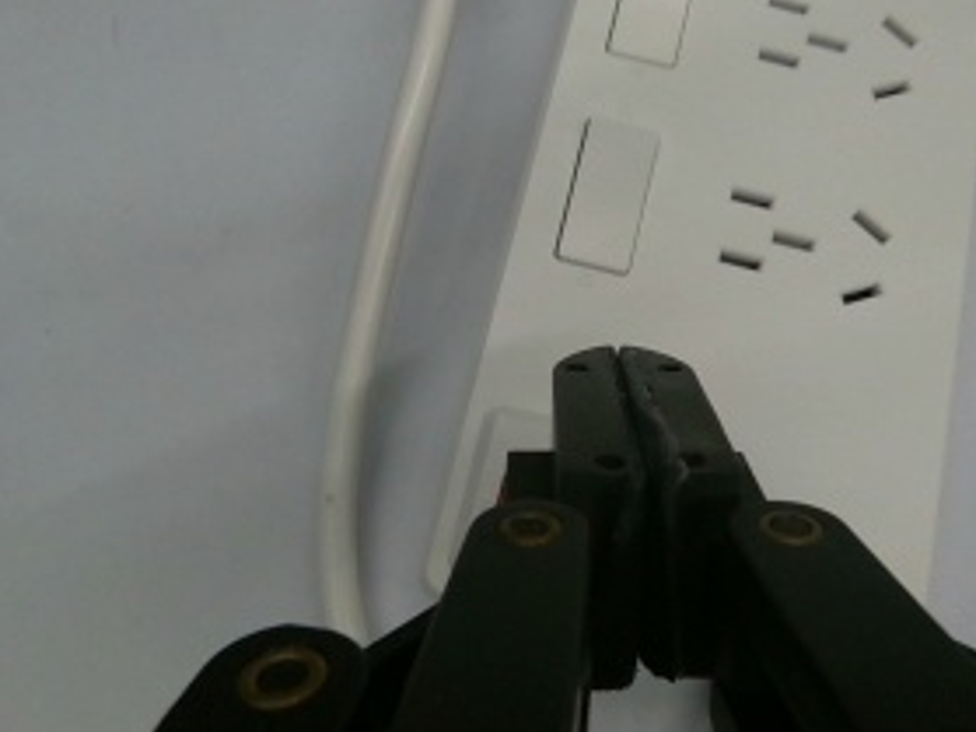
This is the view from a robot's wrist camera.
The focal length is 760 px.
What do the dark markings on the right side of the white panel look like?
They are short dark slots arranged in groups at different angles.
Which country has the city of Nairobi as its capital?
Kenya
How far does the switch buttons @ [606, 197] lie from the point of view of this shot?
14.1 centimeters
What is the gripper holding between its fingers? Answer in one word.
Nothing
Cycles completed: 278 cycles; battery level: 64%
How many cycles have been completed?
278 cycles
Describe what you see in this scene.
A black gripper with its jaws closed points at a white power strip lying on a pale surface. The strip has slotted outlets and rectangular switches. A white cable curves along its left side.
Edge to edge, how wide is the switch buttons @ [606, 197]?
1.4 centimeters
